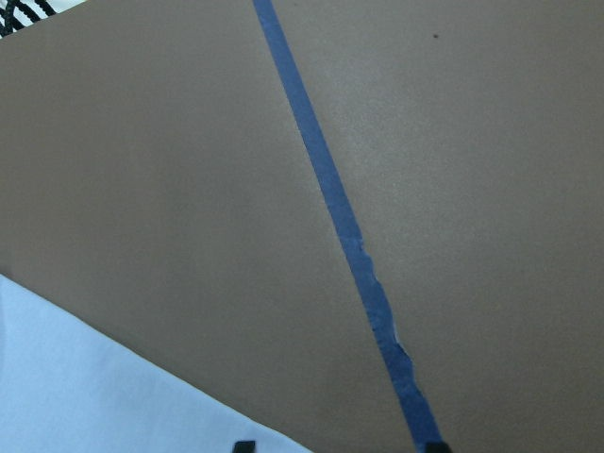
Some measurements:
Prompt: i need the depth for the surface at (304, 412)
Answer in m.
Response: Approx. 0.175 m

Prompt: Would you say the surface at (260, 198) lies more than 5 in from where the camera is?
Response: Yep

